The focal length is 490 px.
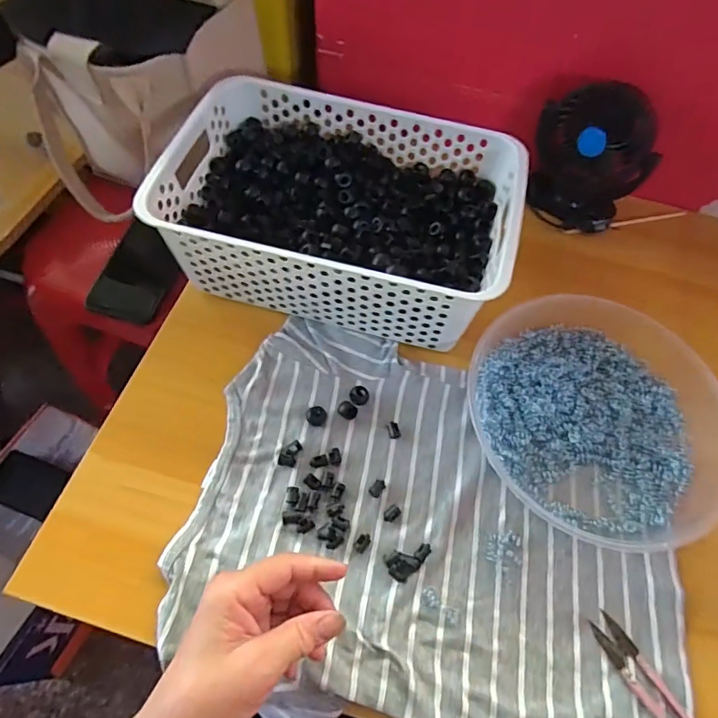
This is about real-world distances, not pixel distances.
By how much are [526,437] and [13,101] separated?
0.637 m

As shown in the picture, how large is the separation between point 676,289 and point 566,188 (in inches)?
6.61

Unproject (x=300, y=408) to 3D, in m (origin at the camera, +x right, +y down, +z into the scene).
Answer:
(-0.052, 0.044, 0.436)

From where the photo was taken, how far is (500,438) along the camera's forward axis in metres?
0.416

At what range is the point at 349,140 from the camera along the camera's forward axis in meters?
0.499

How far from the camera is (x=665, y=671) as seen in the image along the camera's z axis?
35.5 cm

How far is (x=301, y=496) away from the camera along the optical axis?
0.396m

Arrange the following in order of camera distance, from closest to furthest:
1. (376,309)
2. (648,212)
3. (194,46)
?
(376,309) < (194,46) < (648,212)

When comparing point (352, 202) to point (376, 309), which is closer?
point (376, 309)

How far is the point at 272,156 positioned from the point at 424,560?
0.403 metres

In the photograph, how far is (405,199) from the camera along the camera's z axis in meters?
0.505

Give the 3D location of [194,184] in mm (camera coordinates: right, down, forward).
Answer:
(-157, -167, 467)

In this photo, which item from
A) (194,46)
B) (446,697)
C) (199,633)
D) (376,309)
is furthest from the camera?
(194,46)

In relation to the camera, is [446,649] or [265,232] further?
[265,232]

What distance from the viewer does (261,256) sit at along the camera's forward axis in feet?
1.295

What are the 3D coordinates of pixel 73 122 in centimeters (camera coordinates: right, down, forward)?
(-35.1, -29.1, 60.3)

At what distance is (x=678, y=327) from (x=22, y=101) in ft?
2.480

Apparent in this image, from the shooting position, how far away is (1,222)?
599 millimetres

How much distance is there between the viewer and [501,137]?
46.6 cm

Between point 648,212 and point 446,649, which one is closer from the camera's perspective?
point 446,649

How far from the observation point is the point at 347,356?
462 millimetres

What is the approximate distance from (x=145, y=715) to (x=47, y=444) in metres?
0.638

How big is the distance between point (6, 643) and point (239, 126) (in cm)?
70.2
